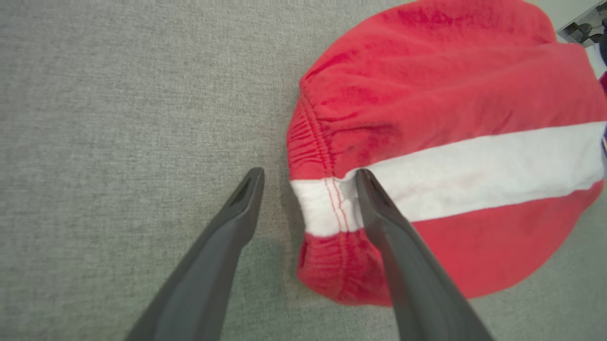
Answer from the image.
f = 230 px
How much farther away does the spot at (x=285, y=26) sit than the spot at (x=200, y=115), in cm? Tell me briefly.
It's 3.7 cm deeper.

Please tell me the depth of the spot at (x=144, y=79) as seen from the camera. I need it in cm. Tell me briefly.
Depth: 11.2 cm.

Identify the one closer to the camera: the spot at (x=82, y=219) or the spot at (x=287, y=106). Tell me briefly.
It's the spot at (x=82, y=219).

